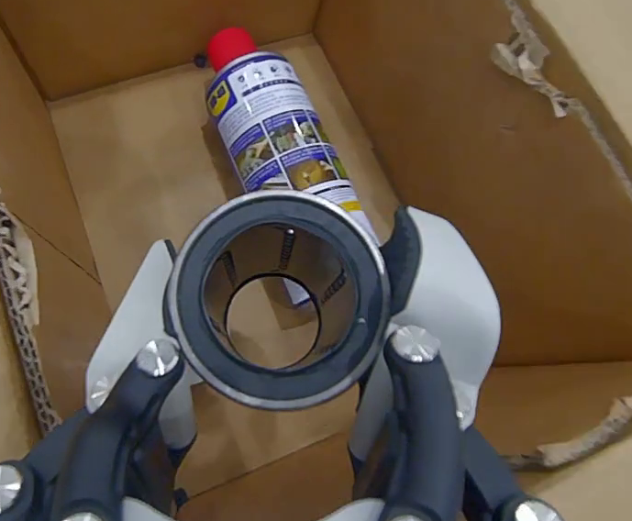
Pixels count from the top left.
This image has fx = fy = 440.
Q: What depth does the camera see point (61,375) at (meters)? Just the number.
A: 0.134
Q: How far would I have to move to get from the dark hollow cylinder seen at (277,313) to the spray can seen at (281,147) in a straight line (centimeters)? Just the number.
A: 10.9
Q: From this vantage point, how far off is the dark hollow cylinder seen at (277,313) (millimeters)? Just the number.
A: 292
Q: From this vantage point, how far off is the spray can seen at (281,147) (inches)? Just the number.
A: 9.9
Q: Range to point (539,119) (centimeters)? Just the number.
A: 20.7
